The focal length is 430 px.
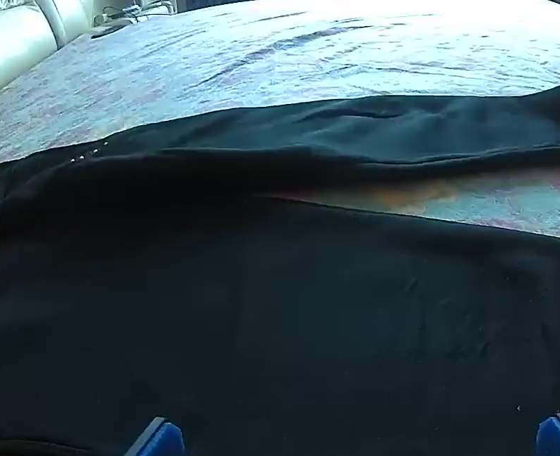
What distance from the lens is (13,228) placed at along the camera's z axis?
0.351m

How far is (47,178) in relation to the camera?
0.356 m

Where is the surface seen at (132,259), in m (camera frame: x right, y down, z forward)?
(-0.103, 0.019, 0.289)

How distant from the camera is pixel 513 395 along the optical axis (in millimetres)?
161

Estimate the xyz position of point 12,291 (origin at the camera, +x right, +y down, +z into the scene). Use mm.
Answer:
(-209, 38, 286)

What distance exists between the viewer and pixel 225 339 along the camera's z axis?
220mm

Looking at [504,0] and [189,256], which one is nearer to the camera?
[189,256]

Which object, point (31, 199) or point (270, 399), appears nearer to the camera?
point (270, 399)

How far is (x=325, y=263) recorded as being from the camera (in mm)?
253

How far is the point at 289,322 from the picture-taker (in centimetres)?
22.1

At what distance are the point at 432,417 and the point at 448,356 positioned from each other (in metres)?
0.034

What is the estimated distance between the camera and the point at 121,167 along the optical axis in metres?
0.340

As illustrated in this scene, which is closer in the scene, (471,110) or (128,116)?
(471,110)

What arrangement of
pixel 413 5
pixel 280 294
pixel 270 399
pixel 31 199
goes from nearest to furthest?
1. pixel 270 399
2. pixel 280 294
3. pixel 31 199
4. pixel 413 5

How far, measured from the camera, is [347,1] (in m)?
1.129

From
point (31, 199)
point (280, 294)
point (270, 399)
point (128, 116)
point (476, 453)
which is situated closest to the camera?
point (476, 453)

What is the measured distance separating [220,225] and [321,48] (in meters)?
0.502

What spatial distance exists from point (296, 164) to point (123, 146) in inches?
9.02

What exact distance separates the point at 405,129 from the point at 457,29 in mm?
547

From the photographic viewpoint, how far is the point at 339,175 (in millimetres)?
320

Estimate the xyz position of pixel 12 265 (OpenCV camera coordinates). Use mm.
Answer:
(-226, 20, 312)

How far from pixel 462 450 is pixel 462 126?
31.3cm

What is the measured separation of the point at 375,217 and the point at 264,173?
0.095 m
